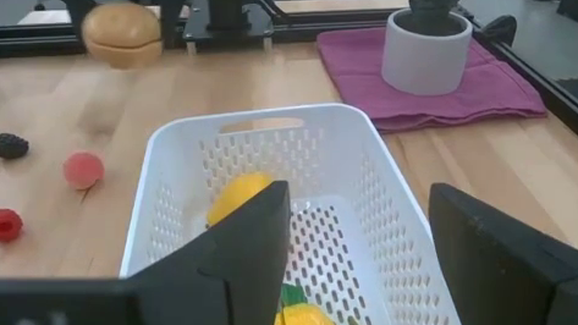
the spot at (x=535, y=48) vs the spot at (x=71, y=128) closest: spot at (x=71, y=128)
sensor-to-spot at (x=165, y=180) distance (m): 0.272
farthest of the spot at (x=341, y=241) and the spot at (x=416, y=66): spot at (x=416, y=66)
